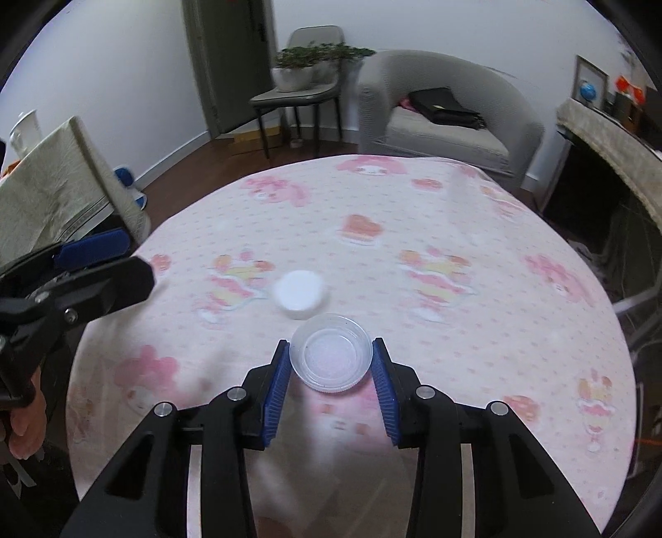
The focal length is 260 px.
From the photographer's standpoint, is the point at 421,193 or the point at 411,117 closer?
the point at 421,193

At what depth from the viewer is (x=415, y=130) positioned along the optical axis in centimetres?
74.9

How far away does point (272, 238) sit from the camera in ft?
0.625

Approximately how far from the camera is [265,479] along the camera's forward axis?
91 millimetres

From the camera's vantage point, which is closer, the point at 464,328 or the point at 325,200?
the point at 464,328

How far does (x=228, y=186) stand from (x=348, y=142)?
1.479 m

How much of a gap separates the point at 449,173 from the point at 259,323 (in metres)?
0.228

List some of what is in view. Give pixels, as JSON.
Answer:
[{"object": "clear cup", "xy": [331, 358]}]

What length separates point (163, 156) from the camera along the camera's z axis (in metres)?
1.538

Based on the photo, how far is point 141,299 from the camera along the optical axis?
8.1 centimetres

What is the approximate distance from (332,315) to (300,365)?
0.109 feet

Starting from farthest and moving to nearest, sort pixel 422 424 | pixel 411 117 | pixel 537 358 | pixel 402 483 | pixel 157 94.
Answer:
pixel 157 94 → pixel 411 117 → pixel 537 358 → pixel 402 483 → pixel 422 424

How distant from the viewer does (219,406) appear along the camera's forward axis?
69 mm

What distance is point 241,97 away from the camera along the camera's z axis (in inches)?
75.00

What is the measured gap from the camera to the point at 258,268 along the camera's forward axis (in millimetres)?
173

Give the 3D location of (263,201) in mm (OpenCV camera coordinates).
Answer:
(-62, -72, 223)

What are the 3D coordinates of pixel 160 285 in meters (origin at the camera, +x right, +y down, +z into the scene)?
(-0.135, 0.005, 0.170)

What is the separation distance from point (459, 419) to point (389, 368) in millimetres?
35
